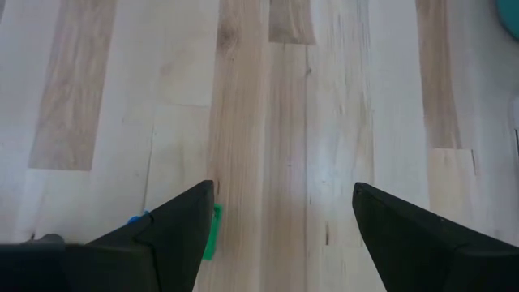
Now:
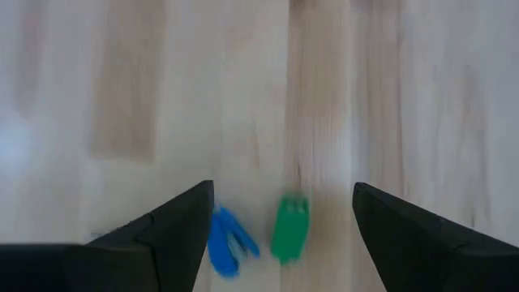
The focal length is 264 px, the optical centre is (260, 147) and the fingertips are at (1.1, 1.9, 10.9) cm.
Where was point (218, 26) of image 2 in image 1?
[154, 61]
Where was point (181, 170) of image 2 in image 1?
[116, 184]
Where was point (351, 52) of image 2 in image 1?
[267, 83]
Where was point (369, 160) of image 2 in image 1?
[278, 175]
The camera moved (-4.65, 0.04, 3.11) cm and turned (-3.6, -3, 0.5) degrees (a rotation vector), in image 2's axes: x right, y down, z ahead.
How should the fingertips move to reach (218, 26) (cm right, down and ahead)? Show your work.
Match in image 1: (154, 61)
Lens distortion: small
With the camera's turn undone = (154, 61) rotated by (3.6, 3, -0.5) degrees = (167, 45)
Disparity in x = 167 - 218 = -51 px
Pixels from centre = 167 - 260 = -93 px
Depth = (focal length × move right - pixels from centre × move ahead) / disparity = (264 × (-4.65) - (-93) × 3.11) / (-51) = (-1227.6 - (-289.23)) / (-51) = -938.37 / (-51) = 18.4 cm
Right of the camera = (x - centre x) × depth / focal length = (218 - 260) × 18.4 / 264 = -2.9 cm
Down from the camera = (y - centre y) × depth / focal length = (26 - 147) × 18.4 / 264 = -8.4 cm
Offset = (right, down, depth) - fingertips = (-2.9, -8.4, 18.4) - (1.1, 1.9, 10.9) = (-4.0, -10.3, 7.5) cm
Between the fingers? no
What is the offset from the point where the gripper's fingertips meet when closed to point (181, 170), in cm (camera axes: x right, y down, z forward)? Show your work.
Match in image 1: (116, 184)
Lens distortion: small
With the camera's turn undone = (116, 184) rotated by (3.6, 3, -0.5) degrees = (135, 168)
Disparity in x = 135 - 181 = -46 px
Pixels from centre = 135 - 260 = -125 px
Depth = (focal length × move right - pixels from centre × move ahead) / disparity = (264 × (-4.65) - (-125) × 3.11) / (-46) = (-1227.6 - (-388.75)) / (-46) = -838.85 / (-46) = 18.2 cm
Right of the camera = (x - centre x) × depth / focal length = (181 - 260) × 18.2 / 264 = -5.4 cm
Down from the camera = (y - centre y) × depth / focal length = (170 - 147) × 18.2 / 264 = 1.6 cm
Offset = (right, down, depth) - fingertips = (-5.4, 1.6, 18.2) - (1.1, 1.9, 10.9) = (-6.5, -0.3, 7.3) cm
Between the fingers? no
